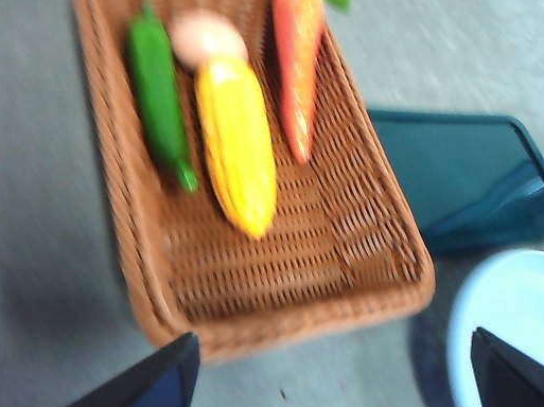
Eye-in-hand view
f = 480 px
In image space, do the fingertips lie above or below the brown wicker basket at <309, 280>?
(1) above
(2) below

(2)

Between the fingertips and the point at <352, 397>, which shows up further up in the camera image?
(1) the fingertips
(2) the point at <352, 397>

(1)

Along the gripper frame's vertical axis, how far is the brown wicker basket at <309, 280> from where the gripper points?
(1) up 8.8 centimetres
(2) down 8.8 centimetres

(2)

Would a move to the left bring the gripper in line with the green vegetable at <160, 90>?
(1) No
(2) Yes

(2)

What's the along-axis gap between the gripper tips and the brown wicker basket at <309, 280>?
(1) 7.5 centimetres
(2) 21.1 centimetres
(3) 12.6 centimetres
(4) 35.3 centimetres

(2)

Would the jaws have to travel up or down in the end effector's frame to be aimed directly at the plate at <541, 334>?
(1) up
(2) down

(2)

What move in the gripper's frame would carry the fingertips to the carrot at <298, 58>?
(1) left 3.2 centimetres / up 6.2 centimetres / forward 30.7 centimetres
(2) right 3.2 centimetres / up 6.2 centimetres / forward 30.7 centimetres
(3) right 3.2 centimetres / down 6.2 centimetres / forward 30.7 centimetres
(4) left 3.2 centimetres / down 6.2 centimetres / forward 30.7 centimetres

(1)

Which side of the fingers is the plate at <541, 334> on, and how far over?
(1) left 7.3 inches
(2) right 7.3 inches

(2)

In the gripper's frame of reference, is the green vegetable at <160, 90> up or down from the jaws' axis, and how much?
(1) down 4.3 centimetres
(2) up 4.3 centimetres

(2)

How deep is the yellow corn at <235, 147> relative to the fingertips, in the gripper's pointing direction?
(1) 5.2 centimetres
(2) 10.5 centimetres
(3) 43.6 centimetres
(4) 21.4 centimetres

(4)

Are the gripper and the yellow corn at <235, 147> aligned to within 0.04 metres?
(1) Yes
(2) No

(2)

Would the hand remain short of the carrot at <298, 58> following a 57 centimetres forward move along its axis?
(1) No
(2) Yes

(1)

